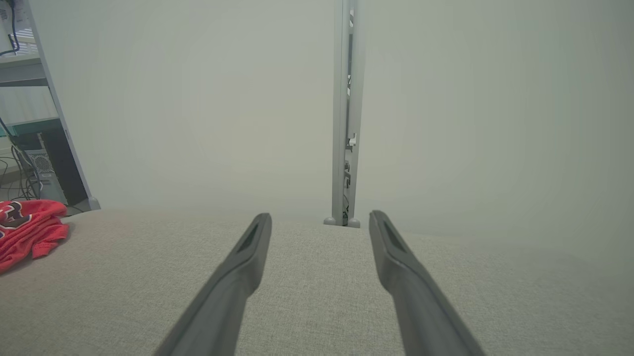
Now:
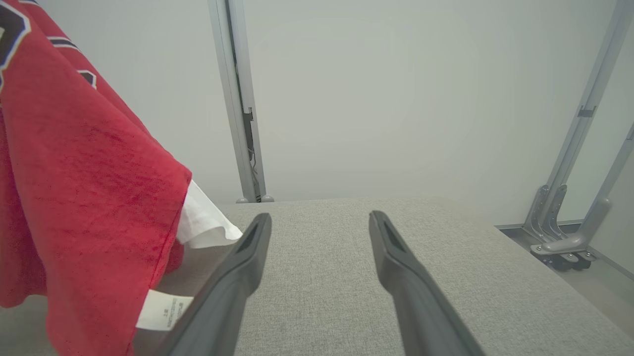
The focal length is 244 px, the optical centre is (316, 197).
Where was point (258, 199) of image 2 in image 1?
[345, 220]
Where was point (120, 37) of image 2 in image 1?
[253, 66]
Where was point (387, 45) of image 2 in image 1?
[513, 79]
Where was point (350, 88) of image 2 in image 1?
[463, 121]
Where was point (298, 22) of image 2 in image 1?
[417, 55]
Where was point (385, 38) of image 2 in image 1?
[511, 72]
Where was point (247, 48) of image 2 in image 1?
[361, 79]
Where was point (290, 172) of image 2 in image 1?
[382, 200]
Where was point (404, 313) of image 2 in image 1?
on the gripper
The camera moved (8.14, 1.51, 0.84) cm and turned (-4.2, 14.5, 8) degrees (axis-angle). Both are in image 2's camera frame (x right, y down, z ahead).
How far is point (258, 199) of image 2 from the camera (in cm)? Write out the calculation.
In image 1: (345, 220)
Lens distortion: small
With the camera's turn undone = (345, 220) rotated by (4.2, -14.5, -8) degrees = (285, 202)
Shift in x = 285 − 258 = 27 px
Pixels from centre = 285 − 316 = -31 px
Depth = (focal length × move right − pixels from centre × move ahead) / shift = (244 × 8.14 − (-31) × 0.84) / 27 = (1986.16 − (-26.04)) / 27 = 2012.2 / 27 = 74.5 cm
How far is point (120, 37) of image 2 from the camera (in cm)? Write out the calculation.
In image 1: (253, 66)
Lens distortion: too large to triangulate
Estimated depth ≈ 53.9 cm
